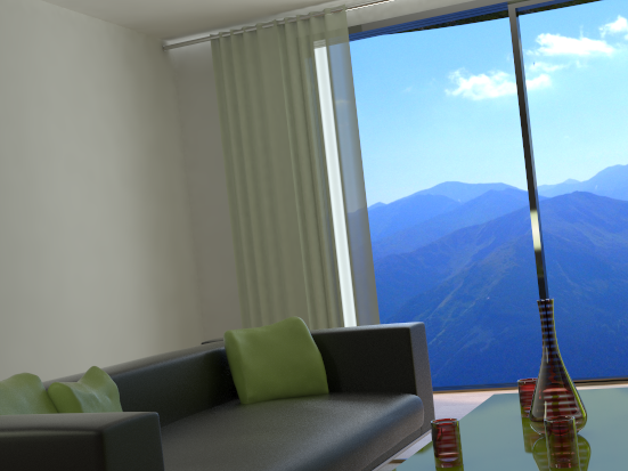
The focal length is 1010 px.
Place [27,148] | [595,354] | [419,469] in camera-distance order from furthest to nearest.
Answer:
1. [595,354]
2. [27,148]
3. [419,469]

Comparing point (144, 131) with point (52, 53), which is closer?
point (52, 53)

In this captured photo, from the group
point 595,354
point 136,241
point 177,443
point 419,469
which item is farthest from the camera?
point 595,354

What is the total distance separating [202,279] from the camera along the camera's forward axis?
7.27 meters

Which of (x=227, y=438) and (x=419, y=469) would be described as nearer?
(x=419, y=469)

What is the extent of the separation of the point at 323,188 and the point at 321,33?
3.37 feet

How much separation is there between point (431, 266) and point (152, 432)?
10.5 meters

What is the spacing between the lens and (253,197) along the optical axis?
6971mm

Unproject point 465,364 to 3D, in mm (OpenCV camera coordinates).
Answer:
(1881, 1602, 12564)

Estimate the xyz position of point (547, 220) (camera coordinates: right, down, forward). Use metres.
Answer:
(2.84, -0.18, 12.41)

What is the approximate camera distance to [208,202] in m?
7.25

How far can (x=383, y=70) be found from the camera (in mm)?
12674

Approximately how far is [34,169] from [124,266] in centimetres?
100

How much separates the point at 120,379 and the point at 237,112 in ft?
12.2

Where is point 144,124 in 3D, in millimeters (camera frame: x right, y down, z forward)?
(-1150, -747, 6844)

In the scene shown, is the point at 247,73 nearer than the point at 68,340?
No

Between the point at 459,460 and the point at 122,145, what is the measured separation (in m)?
4.37

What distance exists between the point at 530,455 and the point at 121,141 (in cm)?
442

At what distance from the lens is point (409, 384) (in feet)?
14.0

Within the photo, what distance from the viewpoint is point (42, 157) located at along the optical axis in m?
5.76

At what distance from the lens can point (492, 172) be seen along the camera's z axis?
12.6 meters

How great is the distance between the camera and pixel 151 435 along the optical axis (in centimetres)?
231

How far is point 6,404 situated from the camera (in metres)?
2.71
